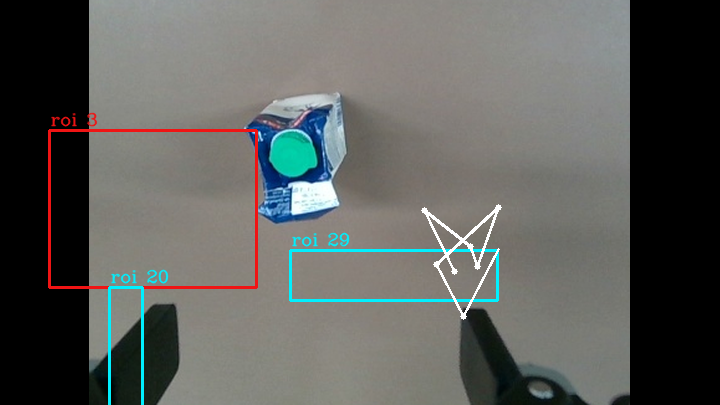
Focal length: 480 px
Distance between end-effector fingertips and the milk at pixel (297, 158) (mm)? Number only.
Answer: 189
